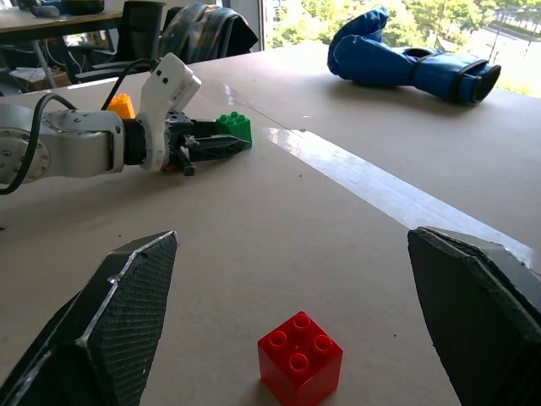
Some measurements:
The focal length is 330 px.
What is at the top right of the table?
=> It is a blue glove, which looks like a padded boxing or work glove.
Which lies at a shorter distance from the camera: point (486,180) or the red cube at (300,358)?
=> Point (486,180) and the red cube at (300,358) differ in depth, and the closer of them is the red cube at (300,358).
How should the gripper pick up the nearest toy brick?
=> Line the jaws up with two opposite sides of the brick, close them gently, and lift straight up.
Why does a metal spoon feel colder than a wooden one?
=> Metal conducts heat away from your hand faster than wood does, so it feels colder at the same temperature.
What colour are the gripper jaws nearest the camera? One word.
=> Black
